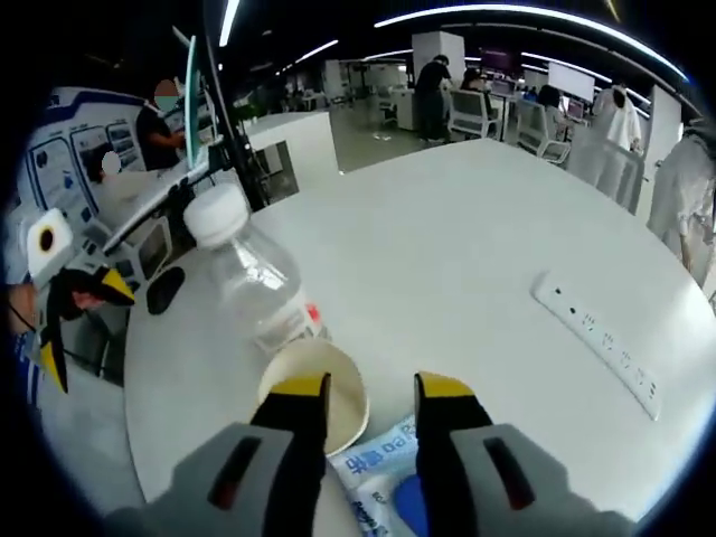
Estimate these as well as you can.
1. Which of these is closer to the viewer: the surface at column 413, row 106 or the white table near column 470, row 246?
That would be the white table near column 470, row 246.
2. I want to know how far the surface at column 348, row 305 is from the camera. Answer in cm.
25.8 cm.
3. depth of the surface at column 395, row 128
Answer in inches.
144.2 in, roughly.
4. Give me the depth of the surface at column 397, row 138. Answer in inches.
About 123.4 in.
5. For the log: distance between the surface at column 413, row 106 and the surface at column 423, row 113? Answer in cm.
It comes to 49.1 cm.
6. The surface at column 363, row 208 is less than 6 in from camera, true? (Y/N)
N
